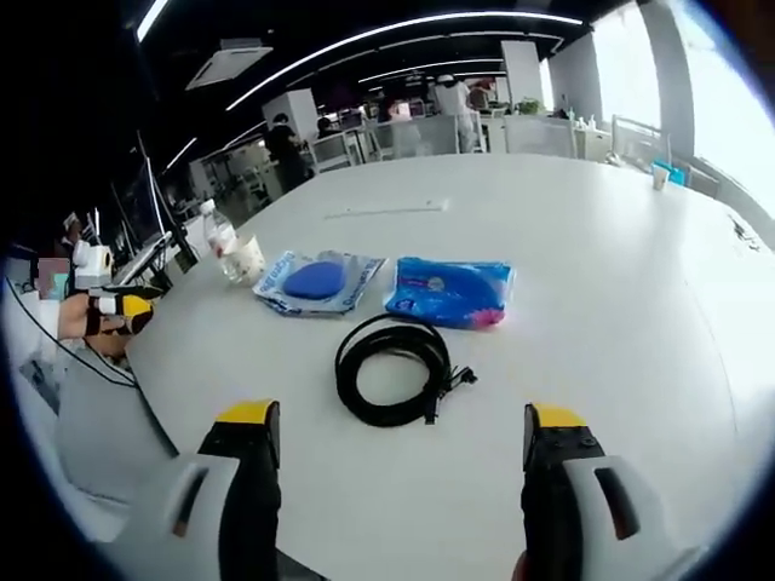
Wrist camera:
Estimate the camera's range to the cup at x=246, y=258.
It's roughly 37.8cm from the lens.
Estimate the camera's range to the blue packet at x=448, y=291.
It's roughly 28.7cm from the lens.
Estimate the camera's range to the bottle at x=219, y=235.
It's roughly 37.9cm from the lens.
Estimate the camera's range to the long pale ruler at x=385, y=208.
It's roughly 55.3cm from the lens.
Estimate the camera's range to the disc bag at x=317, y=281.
It's roughly 35.6cm from the lens.
